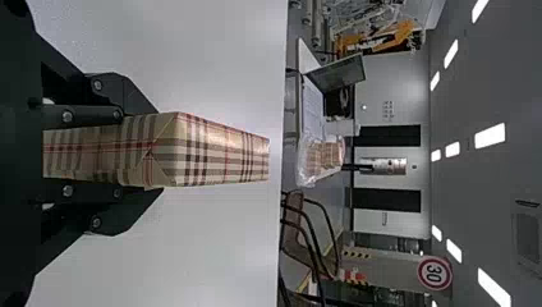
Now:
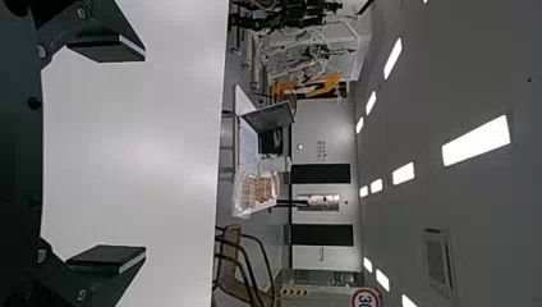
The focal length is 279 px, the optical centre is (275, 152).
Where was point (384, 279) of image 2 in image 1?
[455, 249]
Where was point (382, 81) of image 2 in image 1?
[469, 25]
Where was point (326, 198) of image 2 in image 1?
[392, 162]
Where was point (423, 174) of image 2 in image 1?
[516, 138]
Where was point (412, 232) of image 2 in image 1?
[495, 202]
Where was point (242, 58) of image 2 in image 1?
[302, 12]
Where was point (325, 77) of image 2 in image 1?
[395, 27]
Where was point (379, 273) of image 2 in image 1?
[449, 242]
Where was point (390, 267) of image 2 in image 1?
[464, 238]
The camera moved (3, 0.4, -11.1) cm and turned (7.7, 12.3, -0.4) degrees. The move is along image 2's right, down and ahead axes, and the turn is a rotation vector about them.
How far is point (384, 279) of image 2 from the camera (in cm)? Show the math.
In image 1: (455, 249)
Lens distortion: small
Without the rotation = (455, 249) rotated by (-7.7, -12.3, 0.4) degrees = (386, 281)
Shift in x = 386 - 384 = 2 px, too small to triangulate
Depth ≈ 685.5 cm
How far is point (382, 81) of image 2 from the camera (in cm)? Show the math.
In image 1: (469, 25)
Lens distortion: small
Without the rotation = (469, 25) rotated by (-7.7, -12.3, 0.4) degrees = (385, 80)
Shift in x = 385 - 382 = 3 px, too small to triangulate
Depth ≈ 663.8 cm
